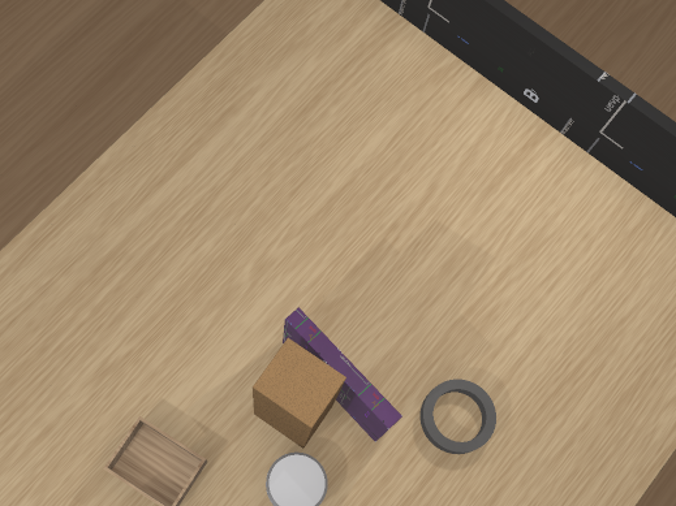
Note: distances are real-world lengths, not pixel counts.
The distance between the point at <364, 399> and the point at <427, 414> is 14.9 cm.
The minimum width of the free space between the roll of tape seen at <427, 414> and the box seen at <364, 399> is 5.0 cm.
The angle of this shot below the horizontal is 69°.
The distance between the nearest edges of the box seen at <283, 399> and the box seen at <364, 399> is 0.9 cm.
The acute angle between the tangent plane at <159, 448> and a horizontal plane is 0°.
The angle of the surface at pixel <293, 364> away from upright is 90°.
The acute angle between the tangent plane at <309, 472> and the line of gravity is 90°.
